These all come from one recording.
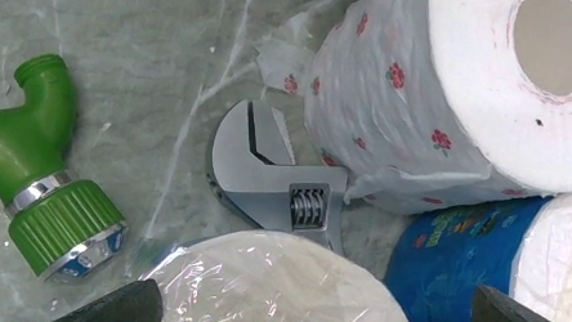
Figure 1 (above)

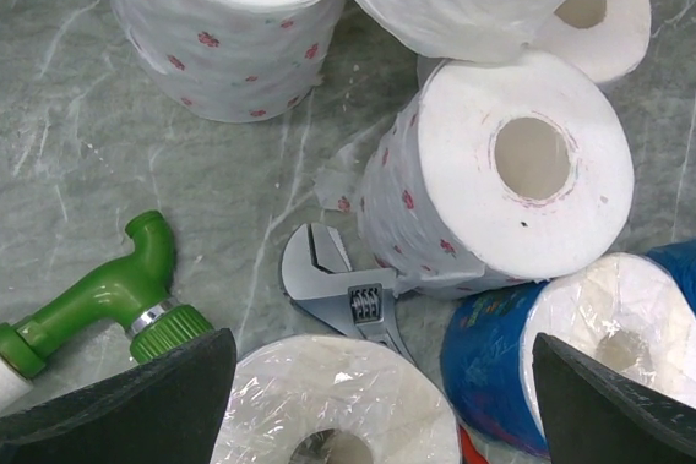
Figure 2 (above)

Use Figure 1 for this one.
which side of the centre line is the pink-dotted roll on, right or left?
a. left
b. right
b. right
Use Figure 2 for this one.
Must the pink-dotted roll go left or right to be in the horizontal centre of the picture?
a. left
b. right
b. right
